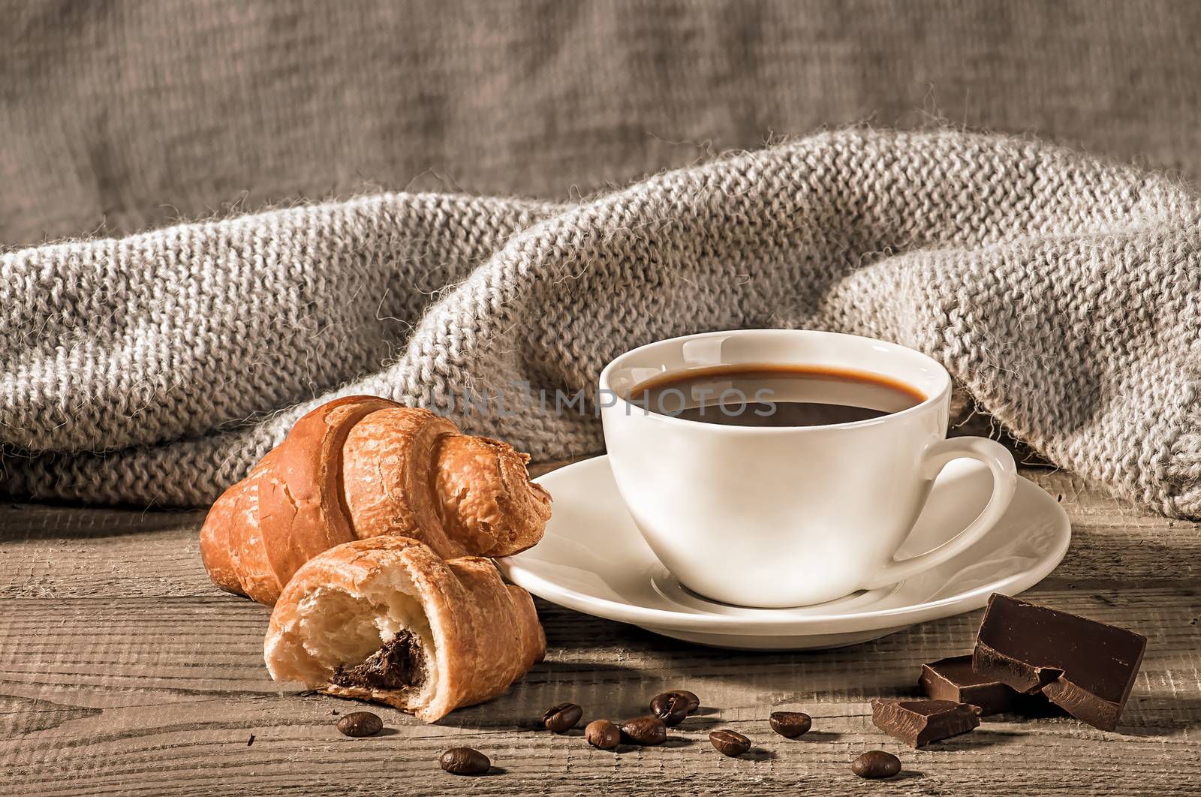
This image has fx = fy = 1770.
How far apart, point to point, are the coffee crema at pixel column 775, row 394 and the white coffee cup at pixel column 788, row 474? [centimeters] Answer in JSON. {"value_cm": 6.3}
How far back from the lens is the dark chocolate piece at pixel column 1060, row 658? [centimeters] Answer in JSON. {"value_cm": 44.7}
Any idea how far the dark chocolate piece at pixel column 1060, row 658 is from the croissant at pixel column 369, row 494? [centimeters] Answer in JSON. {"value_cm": 18.9}
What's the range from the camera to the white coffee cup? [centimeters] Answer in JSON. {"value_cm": 46.5}
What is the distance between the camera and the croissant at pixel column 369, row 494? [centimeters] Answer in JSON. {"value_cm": 49.2}
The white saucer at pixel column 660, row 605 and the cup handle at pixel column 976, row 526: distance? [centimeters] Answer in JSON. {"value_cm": 9.0}
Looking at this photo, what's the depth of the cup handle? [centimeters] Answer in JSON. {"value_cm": 48.3}
